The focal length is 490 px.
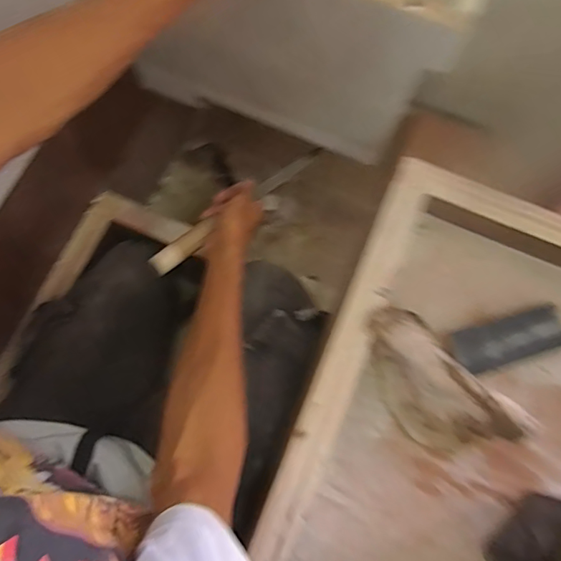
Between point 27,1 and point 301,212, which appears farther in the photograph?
point 301,212

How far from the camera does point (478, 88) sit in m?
1.004

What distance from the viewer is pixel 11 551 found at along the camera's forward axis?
0.826 ft

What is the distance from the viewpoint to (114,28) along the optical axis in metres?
0.339

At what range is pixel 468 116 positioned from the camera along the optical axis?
1.036 metres

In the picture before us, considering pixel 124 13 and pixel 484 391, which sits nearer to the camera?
pixel 124 13

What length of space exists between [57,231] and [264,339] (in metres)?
0.353

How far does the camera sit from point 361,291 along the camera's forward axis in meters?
0.489

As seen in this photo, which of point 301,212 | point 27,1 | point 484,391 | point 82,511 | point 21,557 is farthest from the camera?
point 301,212

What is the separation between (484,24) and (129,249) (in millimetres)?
793

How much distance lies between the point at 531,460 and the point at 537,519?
0.212ft

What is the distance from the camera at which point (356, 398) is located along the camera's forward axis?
511mm

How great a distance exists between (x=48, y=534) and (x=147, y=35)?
1.147 feet

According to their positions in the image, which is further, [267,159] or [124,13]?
[267,159]

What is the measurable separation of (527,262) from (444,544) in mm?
305

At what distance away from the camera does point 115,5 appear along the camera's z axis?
1.118 ft

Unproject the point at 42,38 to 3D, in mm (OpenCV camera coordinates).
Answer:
(-161, -164, 315)

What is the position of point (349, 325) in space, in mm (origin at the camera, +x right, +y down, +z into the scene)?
(68, 44, 481)

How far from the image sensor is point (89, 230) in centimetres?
68.8

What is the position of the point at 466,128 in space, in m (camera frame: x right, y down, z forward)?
(0.398, -0.326, 1.047)

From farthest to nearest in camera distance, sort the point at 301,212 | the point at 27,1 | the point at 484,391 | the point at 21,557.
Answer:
1. the point at 301,212
2. the point at 484,391
3. the point at 27,1
4. the point at 21,557

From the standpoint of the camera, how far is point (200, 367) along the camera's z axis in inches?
18.63

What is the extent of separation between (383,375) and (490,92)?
2.483 feet
